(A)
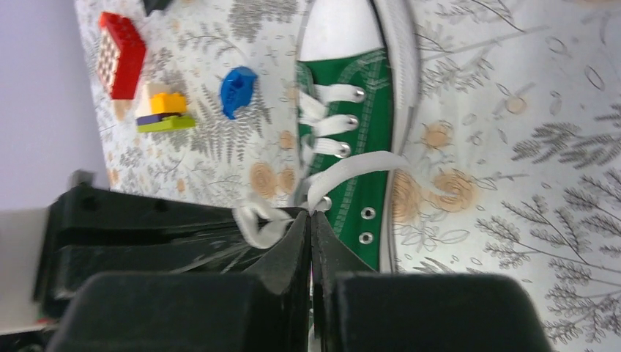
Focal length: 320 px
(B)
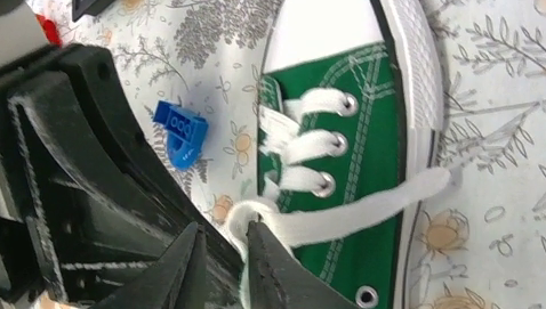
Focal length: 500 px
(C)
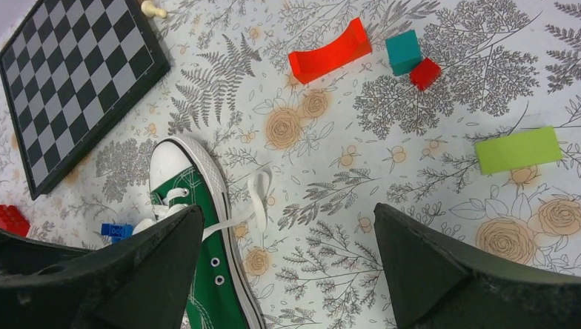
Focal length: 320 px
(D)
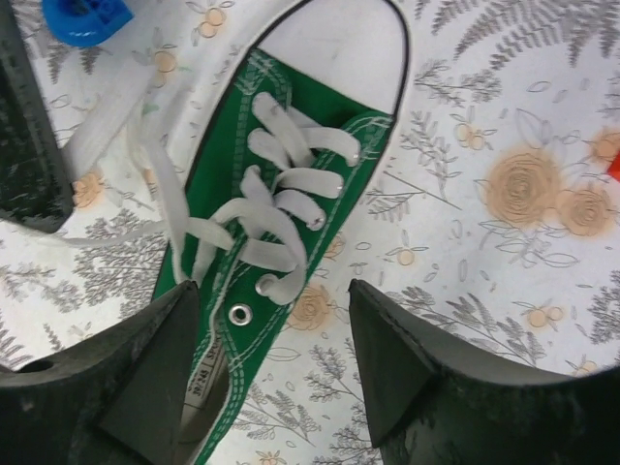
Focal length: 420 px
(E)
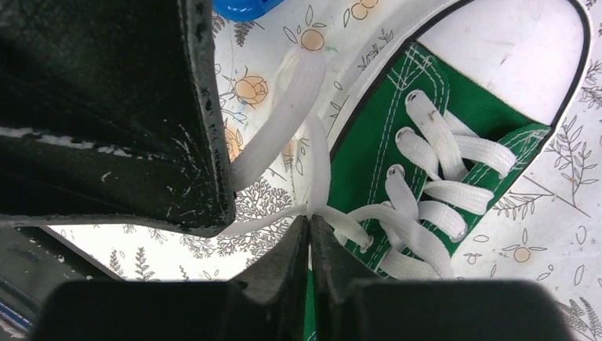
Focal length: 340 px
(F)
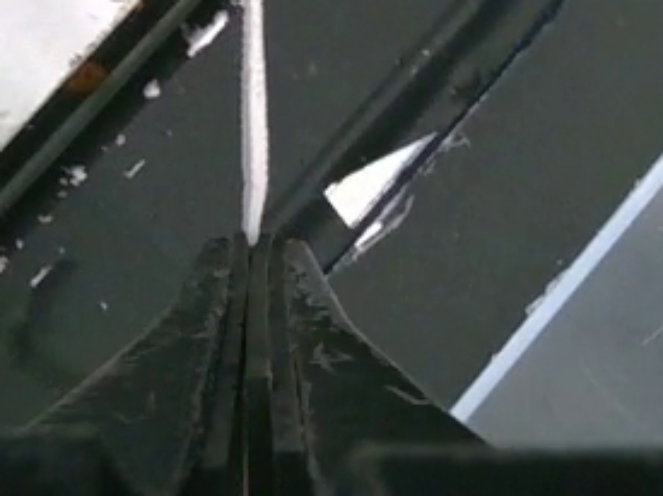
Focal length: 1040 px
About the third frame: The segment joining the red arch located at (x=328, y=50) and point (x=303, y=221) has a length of 17.0 cm.
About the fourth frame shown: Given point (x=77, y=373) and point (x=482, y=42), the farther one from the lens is point (x=482, y=42).
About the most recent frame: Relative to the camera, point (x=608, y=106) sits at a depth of 26.5 cm.
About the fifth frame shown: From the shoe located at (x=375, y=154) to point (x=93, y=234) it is 19.4 cm.
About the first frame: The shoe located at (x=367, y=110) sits 19.4 cm from the camera.
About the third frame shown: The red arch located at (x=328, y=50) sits 31.9 cm from the camera.
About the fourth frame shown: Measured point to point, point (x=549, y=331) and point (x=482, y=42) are 17.4 cm apart.
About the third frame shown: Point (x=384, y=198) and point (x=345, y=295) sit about 9.5 cm from each other.
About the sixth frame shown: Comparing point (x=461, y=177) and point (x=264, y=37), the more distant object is point (x=461, y=177).
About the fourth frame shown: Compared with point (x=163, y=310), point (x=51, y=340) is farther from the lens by 12.1 cm.
